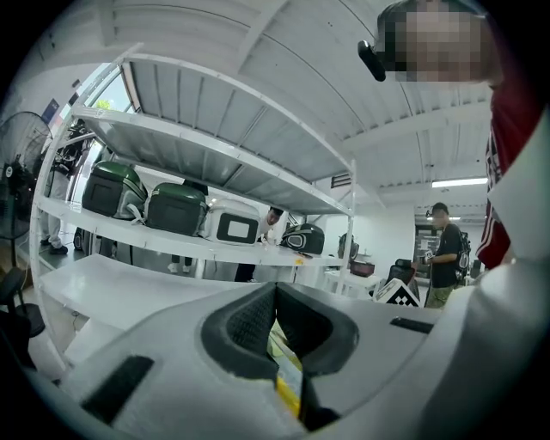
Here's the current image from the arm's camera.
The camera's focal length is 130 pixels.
What depth would a depth sensor at the camera report for the spot at pixel (x=391, y=191)? About 270 centimetres from the camera.
What's the distance to the spot at pixel (x=278, y=128) from the camera position? 82 centimetres.
Looking at this photo, is the spot at pixel (x=375, y=186) or the spot at pixel (x=215, y=253) farther from where the picture was taken? I'd go with the spot at pixel (x=375, y=186).
Which one's further back, the spot at pixel (x=297, y=247) or the spot at pixel (x=393, y=230)? Farther: the spot at pixel (x=393, y=230)
Straight-line distance, the spot at pixel (x=278, y=128) to the spot at pixel (x=393, y=230)? That's roughly 465 centimetres.
What is the depth value of the spot at pixel (x=375, y=241)? It's 373 centimetres away.
Checking: how far is the spot at pixel (x=375, y=241) from the spot at pixel (x=297, y=247)? Straight line: 417 centimetres.
